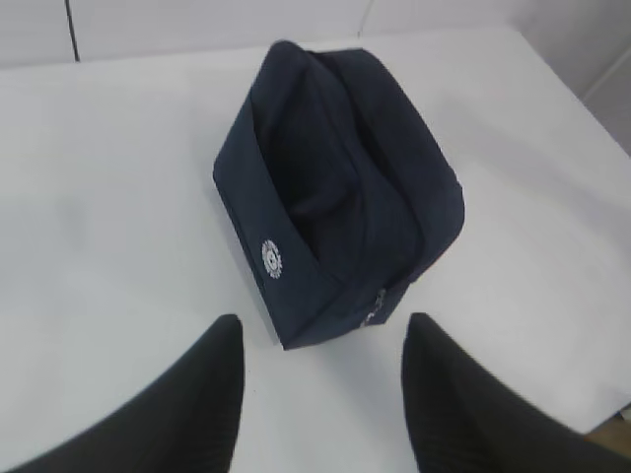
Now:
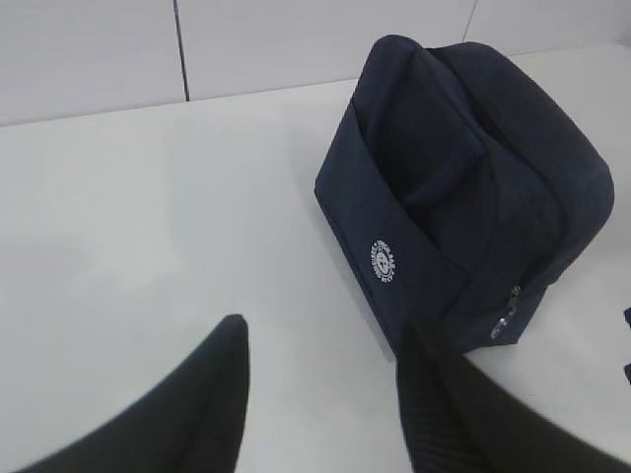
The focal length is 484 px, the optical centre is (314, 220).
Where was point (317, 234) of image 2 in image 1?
[214, 218]
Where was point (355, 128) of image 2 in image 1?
[251, 128]
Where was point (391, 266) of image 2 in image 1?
[279, 265]
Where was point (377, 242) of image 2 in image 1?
[267, 241]
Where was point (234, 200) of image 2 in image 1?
[128, 181]
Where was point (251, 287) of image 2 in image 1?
[145, 274]
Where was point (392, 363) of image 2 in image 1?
[277, 345]
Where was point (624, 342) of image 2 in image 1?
[473, 319]
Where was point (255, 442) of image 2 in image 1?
hidden
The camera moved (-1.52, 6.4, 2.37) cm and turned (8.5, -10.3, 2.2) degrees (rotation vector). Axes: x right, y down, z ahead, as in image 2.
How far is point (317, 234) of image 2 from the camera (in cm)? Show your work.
Match in image 1: (214, 218)
Lens distortion: small
Without the rotation = (214, 218) rotated by (-8.5, 10.3, -2.2) degrees = (303, 292)
Disparity in y = 292 − 234 = 58 px
Pixels from centre = 292 − 220 = 72 px
Depth = (focal length × move down − pixels from centre × move ahead) ÷ disparity = (484 × 6.4 − 72 × 2.37) ÷ 58 = (3097.6 − 170.64) ÷ 58 = 2926.96 ÷ 58 = 50.5 cm
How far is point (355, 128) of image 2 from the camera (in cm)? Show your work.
Match in image 1: (251, 128)
Lens distortion: small
Without the rotation = (251, 128) rotated by (-8.5, 10.3, -2.2) degrees = (337, 202)
Disparity in y = 202 − 128 = 74 px
Pixels from centre = 202 − 220 = -18 px
Depth = (focal length × move down − pixels from centre × move ahead) ÷ disparity = (484 × 6.4 − (-18) × 2.37) ÷ 74 = (3097.6 − (-42.66)) ÷ 74 = 3140.26 ÷ 74 = 42.4 cm
